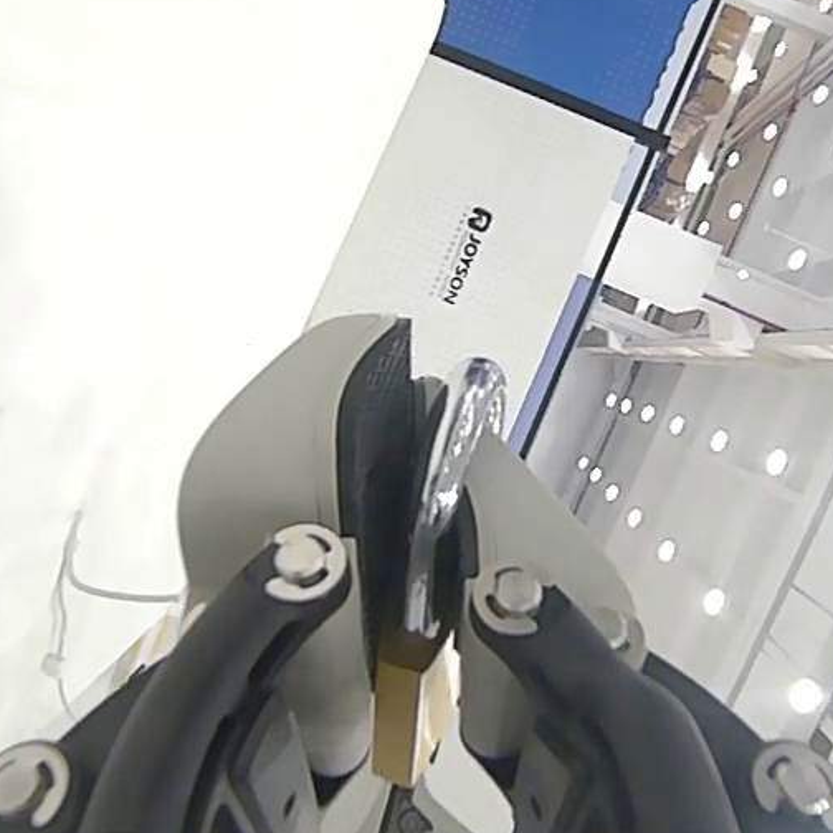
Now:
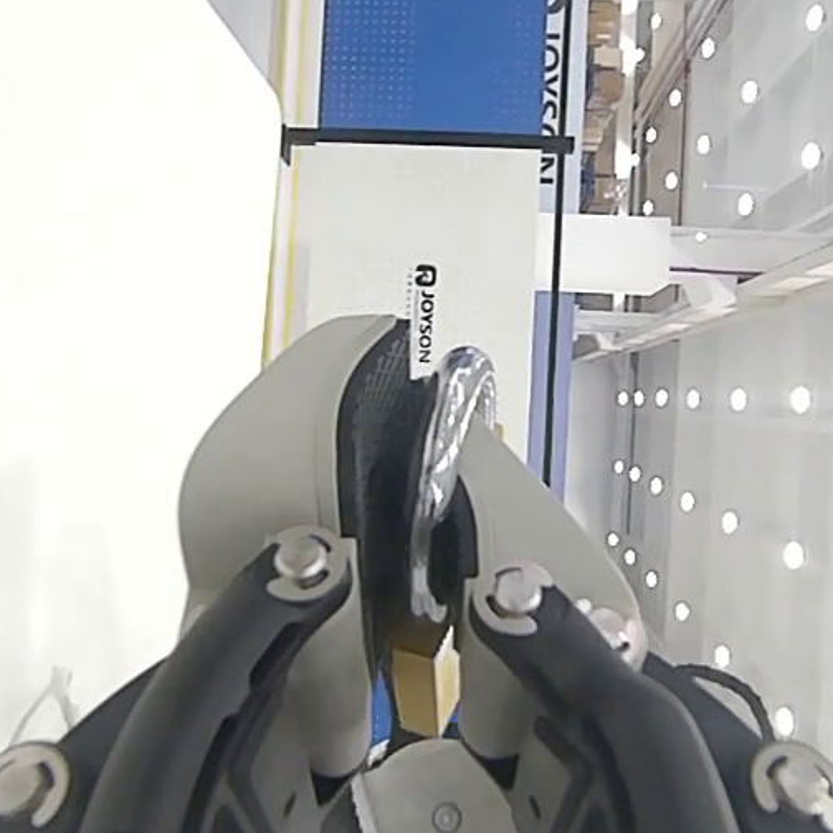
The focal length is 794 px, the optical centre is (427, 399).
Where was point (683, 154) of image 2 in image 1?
[757, 189]
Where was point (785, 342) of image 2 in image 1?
[783, 404]
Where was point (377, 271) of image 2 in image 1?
[435, 200]
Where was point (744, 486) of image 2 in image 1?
[693, 523]
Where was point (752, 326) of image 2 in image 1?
[758, 377]
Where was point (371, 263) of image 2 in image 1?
[432, 190]
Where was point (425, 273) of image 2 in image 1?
[480, 217]
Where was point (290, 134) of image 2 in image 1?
hidden
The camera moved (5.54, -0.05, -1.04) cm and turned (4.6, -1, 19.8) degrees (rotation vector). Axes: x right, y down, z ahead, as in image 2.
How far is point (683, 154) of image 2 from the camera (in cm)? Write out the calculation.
In image 1: (757, 189)
Lens distortion: small
Corrected for the turn = (757, 189) rotated by (-4.6, 1, -19.8) degrees = (687, 154)
Shift in x = 687 - 683 = 4 px, too small to triangulate
Depth by eye: about 917.8 cm
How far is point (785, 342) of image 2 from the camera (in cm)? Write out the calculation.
In image 1: (783, 404)
Lens distortion: small
Corrected for the turn = (783, 404) rotated by (-4.6, 1, -19.8) degrees = (790, 343)
Shift in x = 790 - 785 = 5 px, too small to triangulate
Depth by eye: about 862.9 cm
